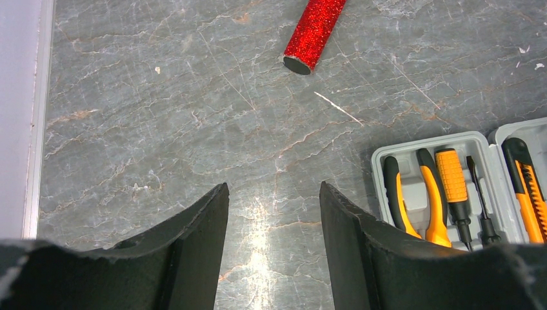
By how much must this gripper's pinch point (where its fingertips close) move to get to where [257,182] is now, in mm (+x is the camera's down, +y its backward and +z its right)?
(12, -175, -22)

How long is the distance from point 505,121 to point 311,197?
0.233 meters

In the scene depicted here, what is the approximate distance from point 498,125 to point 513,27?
0.119 meters

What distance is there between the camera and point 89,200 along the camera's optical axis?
33.9cm

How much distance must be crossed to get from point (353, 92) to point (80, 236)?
370 millimetres

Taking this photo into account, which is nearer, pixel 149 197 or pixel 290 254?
pixel 290 254

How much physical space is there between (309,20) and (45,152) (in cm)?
36.4

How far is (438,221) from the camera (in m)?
0.280

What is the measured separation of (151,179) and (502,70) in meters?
0.430

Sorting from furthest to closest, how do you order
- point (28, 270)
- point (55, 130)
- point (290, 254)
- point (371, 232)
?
1. point (55, 130)
2. point (290, 254)
3. point (371, 232)
4. point (28, 270)

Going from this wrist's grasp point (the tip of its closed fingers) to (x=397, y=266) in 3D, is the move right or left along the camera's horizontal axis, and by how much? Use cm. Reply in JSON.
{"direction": "right", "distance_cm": 2.6}

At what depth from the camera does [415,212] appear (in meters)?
0.295

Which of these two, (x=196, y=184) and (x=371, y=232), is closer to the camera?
(x=371, y=232)

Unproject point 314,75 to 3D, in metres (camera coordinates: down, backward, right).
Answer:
(-0.097, -0.335, 0.043)

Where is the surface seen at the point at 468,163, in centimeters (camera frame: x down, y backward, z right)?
(0.7, -29.3, 20.2)

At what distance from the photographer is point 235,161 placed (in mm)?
330

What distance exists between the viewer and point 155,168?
0.337 meters

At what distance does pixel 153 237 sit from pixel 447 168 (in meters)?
0.297

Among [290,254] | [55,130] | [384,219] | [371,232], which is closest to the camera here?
[371,232]

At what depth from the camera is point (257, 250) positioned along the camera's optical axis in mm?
315

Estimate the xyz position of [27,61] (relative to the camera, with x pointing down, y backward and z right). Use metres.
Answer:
(-0.129, -0.378, -0.342)

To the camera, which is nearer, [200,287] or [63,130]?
[200,287]

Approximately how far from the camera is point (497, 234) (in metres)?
0.281

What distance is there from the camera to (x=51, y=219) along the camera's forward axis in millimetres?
340

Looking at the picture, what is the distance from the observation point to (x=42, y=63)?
37.0 centimetres

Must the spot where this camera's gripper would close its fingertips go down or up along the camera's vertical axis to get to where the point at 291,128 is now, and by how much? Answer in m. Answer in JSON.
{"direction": "up", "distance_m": 0.051}

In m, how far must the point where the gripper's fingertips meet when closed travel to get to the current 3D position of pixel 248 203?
0.180
